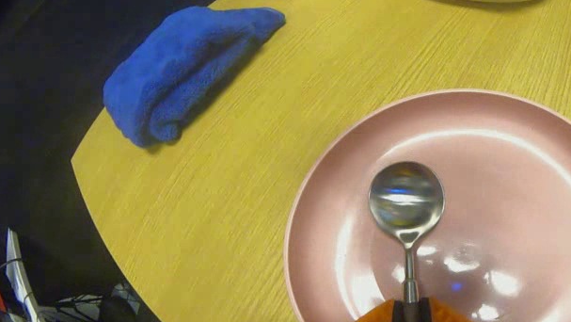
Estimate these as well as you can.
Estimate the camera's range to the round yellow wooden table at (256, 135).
~25.1 centimeters

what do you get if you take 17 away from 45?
45 minus 17 is 28.

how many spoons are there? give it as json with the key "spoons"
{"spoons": 1}

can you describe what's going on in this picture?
a light wooden table with a curved edge holds a pink plate with a metal spoon on it, and a crumpled blue cloth lies near the table's edge. something orange pokes in at the bottom, right by the spoon's handle. the floor beyond the table is dark, with some cables and clutter in the lower left corner.

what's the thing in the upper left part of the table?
a crumpled blue towel

